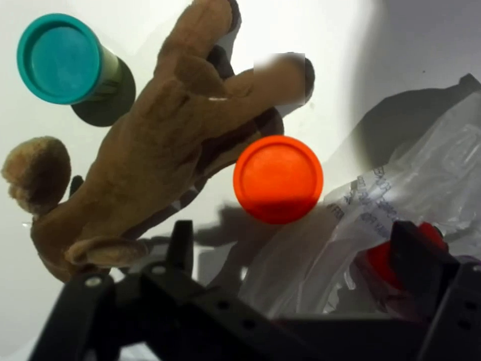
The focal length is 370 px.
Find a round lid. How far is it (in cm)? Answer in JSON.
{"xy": [278, 179], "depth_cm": 20.9}
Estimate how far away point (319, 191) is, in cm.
20.6
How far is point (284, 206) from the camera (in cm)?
21.0
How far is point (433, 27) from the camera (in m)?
0.24
